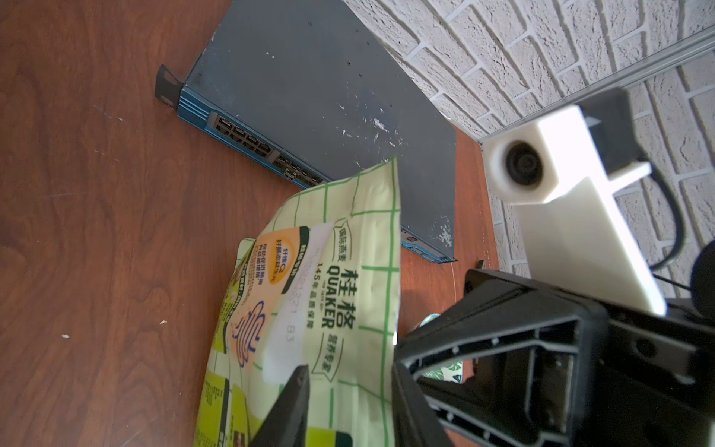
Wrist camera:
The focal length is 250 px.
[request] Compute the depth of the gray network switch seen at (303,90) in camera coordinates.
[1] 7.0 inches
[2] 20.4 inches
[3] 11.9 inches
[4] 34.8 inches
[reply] 3
